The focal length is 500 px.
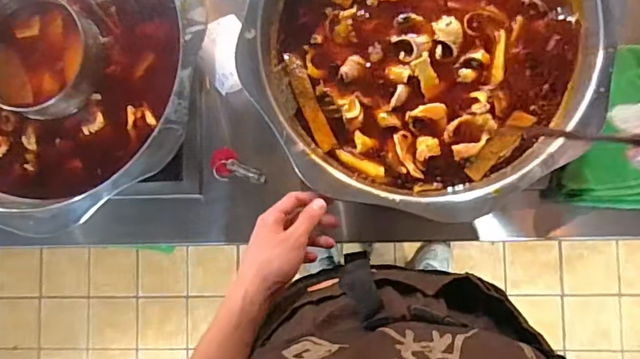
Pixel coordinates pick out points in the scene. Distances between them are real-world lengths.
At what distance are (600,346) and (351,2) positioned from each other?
4.185 ft

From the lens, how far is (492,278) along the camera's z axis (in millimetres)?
1397

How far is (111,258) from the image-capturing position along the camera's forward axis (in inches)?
57.82

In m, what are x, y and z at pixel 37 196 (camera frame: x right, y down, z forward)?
(-0.342, 0.021, 0.604)

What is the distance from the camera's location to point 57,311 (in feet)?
4.896

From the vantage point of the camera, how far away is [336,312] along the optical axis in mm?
425

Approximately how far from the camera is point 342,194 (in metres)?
0.532

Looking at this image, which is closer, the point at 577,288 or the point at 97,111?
the point at 97,111

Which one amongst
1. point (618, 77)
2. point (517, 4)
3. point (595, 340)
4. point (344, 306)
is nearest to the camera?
point (344, 306)

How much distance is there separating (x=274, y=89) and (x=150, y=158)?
157 millimetres

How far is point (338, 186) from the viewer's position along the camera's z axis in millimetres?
530

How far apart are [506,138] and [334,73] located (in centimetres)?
20.7

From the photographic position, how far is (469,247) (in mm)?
1402

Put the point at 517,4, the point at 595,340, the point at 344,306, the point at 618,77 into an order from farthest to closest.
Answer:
the point at 595,340, the point at 618,77, the point at 517,4, the point at 344,306

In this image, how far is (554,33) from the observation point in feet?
1.818

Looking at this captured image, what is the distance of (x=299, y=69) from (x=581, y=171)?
1.167ft

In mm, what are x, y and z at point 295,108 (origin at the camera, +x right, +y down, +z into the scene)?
(-29, -82, 579)

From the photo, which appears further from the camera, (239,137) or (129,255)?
(129,255)

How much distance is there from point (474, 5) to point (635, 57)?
21.8 cm

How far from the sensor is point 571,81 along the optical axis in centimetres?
54.7

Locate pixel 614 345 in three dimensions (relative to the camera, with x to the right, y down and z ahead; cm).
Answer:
(81.0, 45.9, 137.3)

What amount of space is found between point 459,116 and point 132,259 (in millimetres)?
1191

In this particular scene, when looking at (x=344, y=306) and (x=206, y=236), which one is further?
(x=206, y=236)
